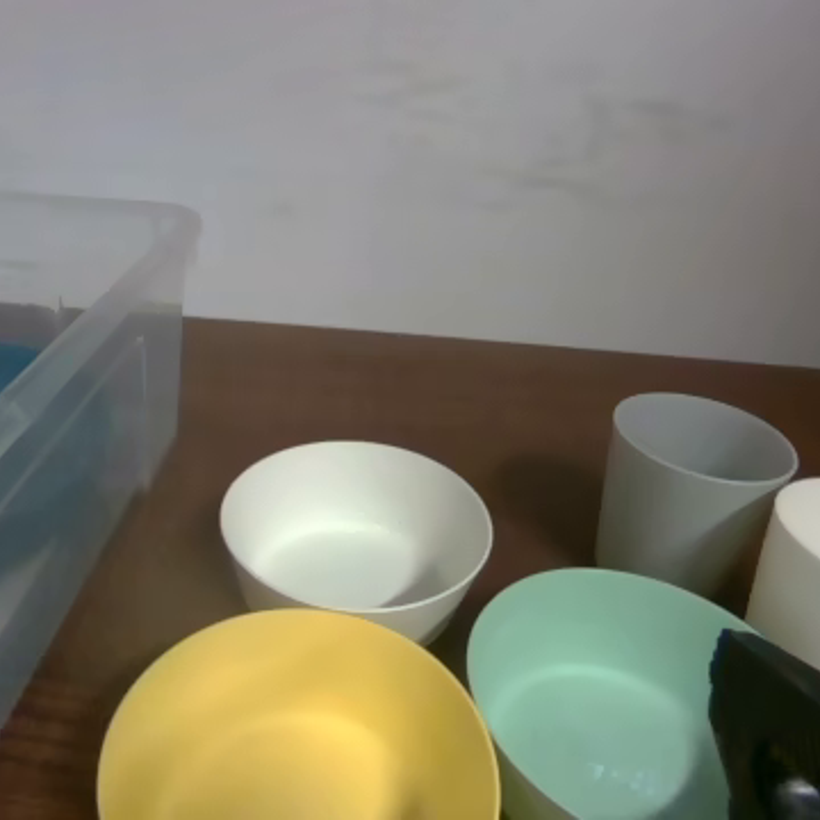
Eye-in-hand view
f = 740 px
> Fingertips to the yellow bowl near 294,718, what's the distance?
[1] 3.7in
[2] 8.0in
2
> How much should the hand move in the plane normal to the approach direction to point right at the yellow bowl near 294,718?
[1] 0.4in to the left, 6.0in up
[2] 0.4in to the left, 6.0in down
2
